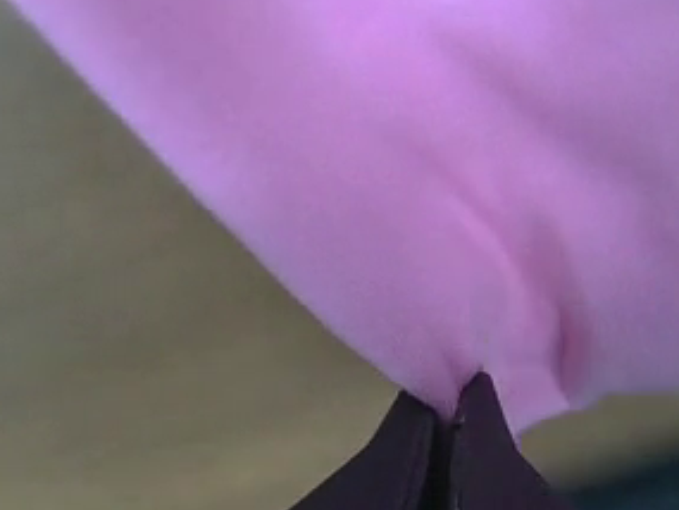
Input: Need depth of point (565, 120) from the camera. A rough figure will do. Don't use digits.
Output: fourteen centimetres
Input: Check whether the distance from the camera to point (415, 277) exceeds 30 centimetres. True or false?
Output: false
Input: What's the length of the vector from point (603, 361) to point (48, 229)? A rough figure will do. Don't use digits.
Output: ten centimetres
Input: Tell me the distance between the camera and point (603, 361). A rough figure will do. Don't use digits.
Output: sixteen centimetres
Input: Give me the range from the camera to point (48, 229). A rough figure will do. Don't use digits.
Output: sixteen centimetres
Input: I'd like the distance from the camera to point (425, 318). A rough figure will do. Don't use digits.
Output: fifteen centimetres
Input: How long would a straight line from point (565, 120) to point (298, 194) be? A rough figure will do. Don't use digits.
Output: four centimetres
